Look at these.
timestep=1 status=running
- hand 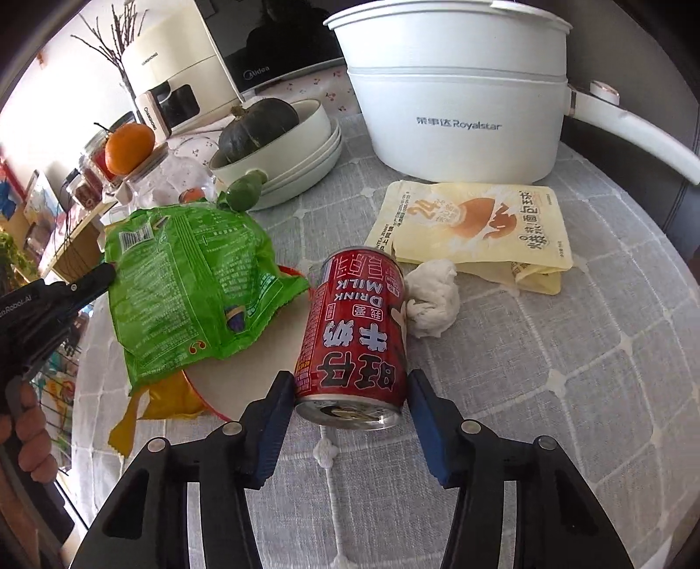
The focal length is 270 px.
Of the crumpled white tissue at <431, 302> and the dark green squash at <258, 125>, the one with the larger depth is the dark green squash.
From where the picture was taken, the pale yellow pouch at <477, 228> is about 16.6 centimetres away.
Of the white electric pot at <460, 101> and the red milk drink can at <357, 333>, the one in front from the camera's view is the red milk drink can.
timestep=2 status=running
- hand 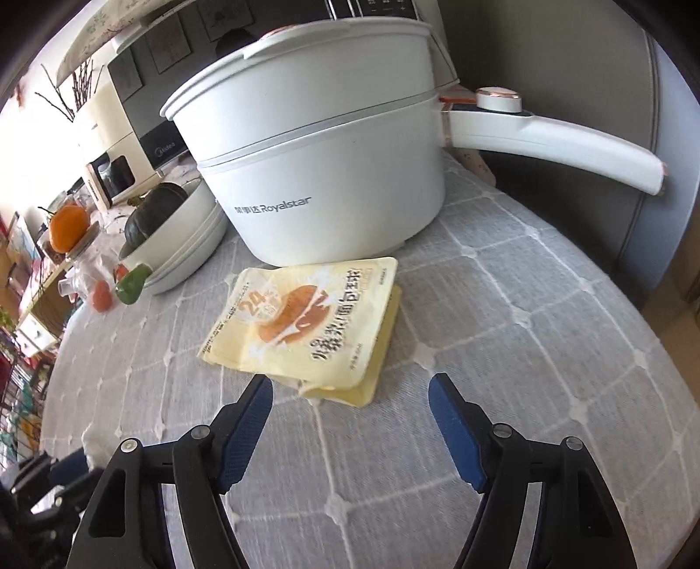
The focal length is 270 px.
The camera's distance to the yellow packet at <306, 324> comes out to 13.9 centimetres.
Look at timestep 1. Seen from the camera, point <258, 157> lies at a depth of 21.0 centimetres.
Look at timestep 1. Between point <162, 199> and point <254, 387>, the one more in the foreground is point <254, 387>.
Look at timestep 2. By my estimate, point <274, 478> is 11.5 centimetres from the camera.
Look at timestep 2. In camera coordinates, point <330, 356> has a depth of 12.2 centimetres.
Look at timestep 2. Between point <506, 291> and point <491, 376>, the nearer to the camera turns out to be point <491, 376>.
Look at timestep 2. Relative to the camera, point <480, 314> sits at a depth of 14.2 centimetres.
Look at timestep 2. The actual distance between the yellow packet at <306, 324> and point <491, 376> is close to 10.0 centimetres.
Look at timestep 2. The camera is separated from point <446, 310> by 15.0 centimetres.
